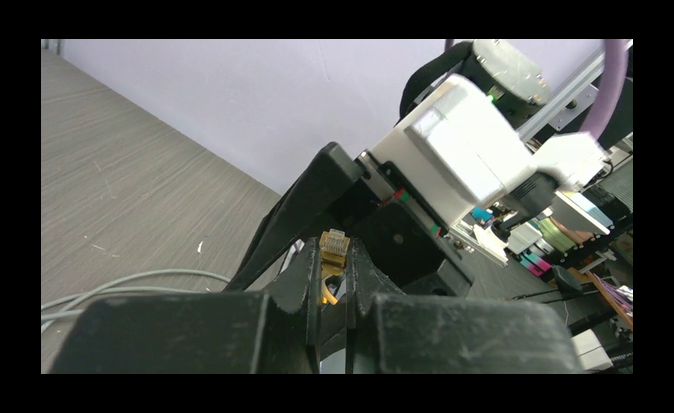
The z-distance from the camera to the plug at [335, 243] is 13.0 centimeters.
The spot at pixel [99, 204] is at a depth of 49.7 centimeters.
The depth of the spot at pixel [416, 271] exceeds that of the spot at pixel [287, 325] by 11.3 centimeters.
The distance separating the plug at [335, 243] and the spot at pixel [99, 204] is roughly 54.0 centimeters.
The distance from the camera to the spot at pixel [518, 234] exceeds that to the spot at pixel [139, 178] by 365.7 centimeters.
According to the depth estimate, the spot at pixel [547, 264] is 427.1 centimeters from the camera.
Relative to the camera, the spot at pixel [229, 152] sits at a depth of 79.6 centimeters.
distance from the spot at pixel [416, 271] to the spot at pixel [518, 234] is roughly 480.1 centimeters
